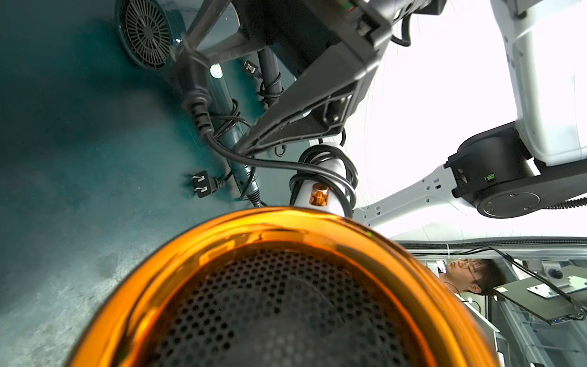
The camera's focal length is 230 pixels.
### Please tell me the depth of the teal dryer at pixel (152, 29) as seen from the camera. A rough figure will do. Answer in a sentence.
I'd say 19 cm.

### I want to know how far point (80, 158) is from the teal dryer at pixel (152, 29). A rough figure will do. Tell me briefly.
Close to 12 cm.

### What's the range from the camera to point (543, 158)? A rough figure will do. Answer in a sentence.
The depth is 27 cm.

### What's nearer the camera in this picture, point (80, 252) or point (180, 162)? Tell me briefly.
Point (80, 252).

